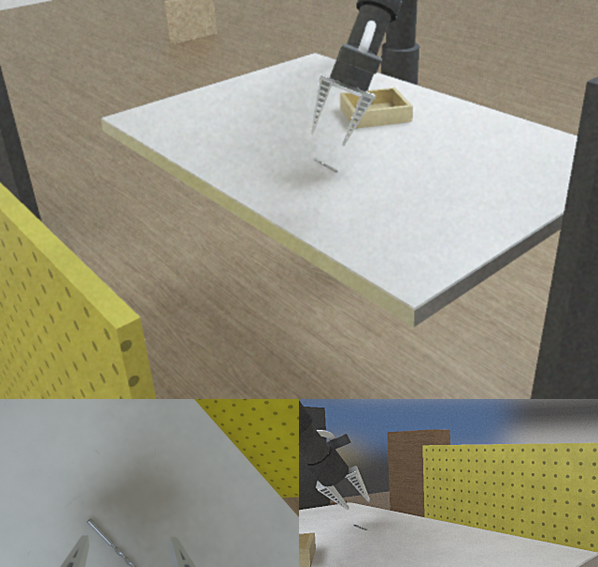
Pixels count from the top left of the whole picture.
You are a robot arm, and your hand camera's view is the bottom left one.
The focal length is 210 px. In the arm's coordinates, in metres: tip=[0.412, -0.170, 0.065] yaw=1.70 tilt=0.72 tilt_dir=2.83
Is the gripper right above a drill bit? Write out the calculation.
Drill bit: pixel (111, 543)
Going straight down, the gripper lands at: (107, 533)
Gap right in the picture ≈ 0.002 m
Gap up in the picture ≈ -0.008 m
Picture right, in the arm's axes = (cos(yaw), sin(yaw)) = (cos(1.70), sin(1.70)) = (-0.129, 0.992)
Picture up, in the arm's axes = (-sin(yaw), cos(yaw)) = (-0.992, -0.129)
Move = gap right × picture right + gap up × picture up = 0.002 × (-0.129, 0.992) + (-0.008) × (-0.992, -0.129) = (0.008, 0.003) m
Target = tip + move = (0.412, -0.170) + (0.008, 0.003) = (0.420, -0.167) m
Distance to move = √(0.008² + 0.003²) = 0.009 m
Lined up (within 0.02 m)? 0.009 < 0.02, so yes
